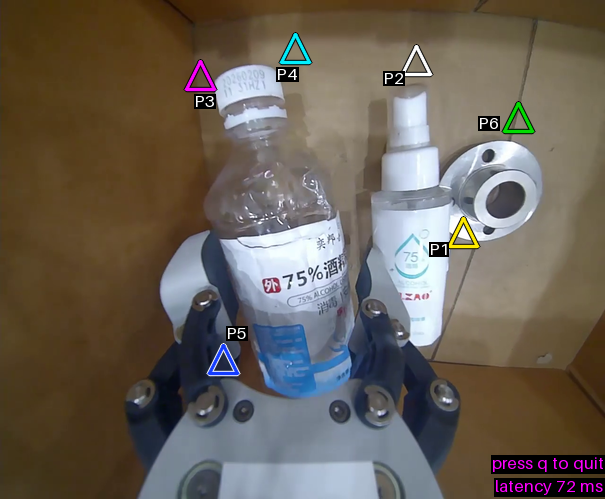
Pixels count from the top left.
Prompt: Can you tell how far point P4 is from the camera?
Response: 4.7 inches

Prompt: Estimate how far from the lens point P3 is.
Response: 5.2 inches

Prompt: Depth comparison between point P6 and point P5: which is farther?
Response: point P6

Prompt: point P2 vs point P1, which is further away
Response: point P1

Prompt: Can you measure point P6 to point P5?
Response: 7.4 inches

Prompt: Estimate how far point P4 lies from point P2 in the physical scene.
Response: 2.6 inches

